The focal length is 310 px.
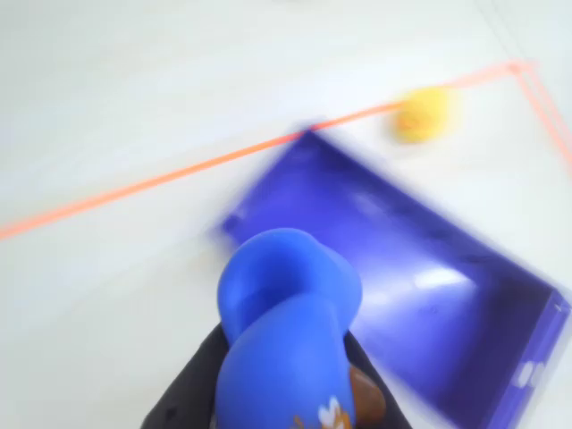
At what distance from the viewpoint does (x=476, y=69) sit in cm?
34.3

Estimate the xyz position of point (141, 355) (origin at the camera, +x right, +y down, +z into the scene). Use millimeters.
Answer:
(-98, 99, 256)

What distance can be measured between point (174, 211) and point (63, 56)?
0.734 feet

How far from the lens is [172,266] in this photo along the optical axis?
0.936 ft

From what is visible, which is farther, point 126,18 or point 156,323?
point 126,18

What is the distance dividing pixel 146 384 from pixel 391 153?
314 mm

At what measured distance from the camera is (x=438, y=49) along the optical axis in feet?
1.156

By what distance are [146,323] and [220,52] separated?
29.9cm

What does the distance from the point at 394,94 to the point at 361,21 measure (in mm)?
111

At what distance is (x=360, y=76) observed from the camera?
1.113 feet

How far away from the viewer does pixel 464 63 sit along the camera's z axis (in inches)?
13.62

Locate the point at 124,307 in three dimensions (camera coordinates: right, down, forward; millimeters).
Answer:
(-119, 64, 272)

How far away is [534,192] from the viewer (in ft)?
0.983

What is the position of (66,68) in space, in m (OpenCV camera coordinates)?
(-0.212, -0.182, 0.339)

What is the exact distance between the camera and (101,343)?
0.856 ft

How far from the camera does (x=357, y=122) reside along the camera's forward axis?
1.121 ft

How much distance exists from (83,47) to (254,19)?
0.198 metres

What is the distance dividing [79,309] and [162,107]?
8.43 inches

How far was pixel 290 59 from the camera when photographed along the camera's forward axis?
1.140 ft

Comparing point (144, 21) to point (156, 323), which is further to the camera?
point (144, 21)
